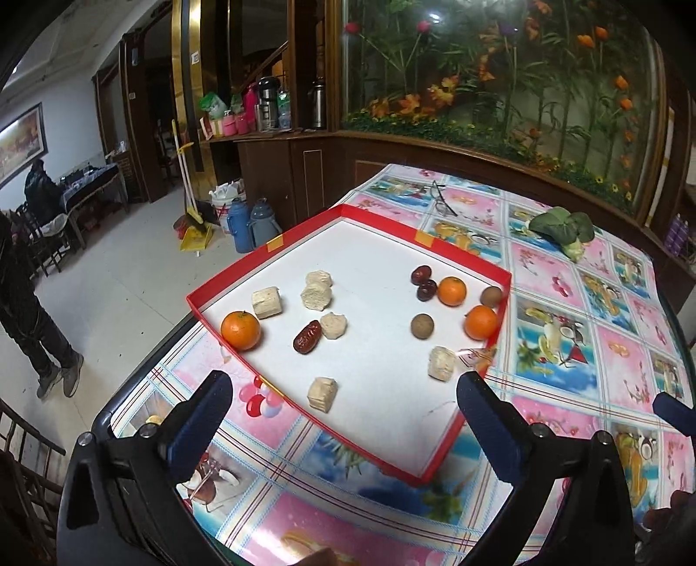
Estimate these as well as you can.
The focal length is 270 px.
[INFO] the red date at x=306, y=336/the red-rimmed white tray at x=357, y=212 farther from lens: the red-rimmed white tray
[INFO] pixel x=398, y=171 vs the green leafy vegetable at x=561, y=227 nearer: the green leafy vegetable at x=561, y=227
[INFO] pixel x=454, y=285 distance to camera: 9.9 in
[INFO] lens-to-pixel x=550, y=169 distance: 34.2 in
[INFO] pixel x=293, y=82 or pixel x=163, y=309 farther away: pixel x=163, y=309
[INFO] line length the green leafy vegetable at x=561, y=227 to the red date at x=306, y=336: 18.4 in
